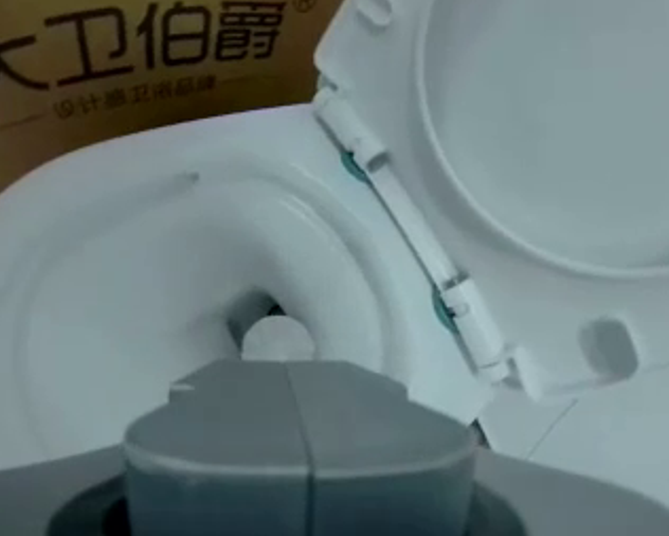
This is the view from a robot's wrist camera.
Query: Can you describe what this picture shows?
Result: A grey gripper is held over an open white toilet with its lid raised, beside a brown surface printed with Chinese characters.
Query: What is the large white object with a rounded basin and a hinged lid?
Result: It is a toilet.
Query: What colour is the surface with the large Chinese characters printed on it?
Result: It is brown.
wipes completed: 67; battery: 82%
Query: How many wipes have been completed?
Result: 67 wipes have been completed.
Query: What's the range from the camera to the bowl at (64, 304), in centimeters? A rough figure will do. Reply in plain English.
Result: From where the picture was taken, the bowl at (64, 304) is about 22 cm away.
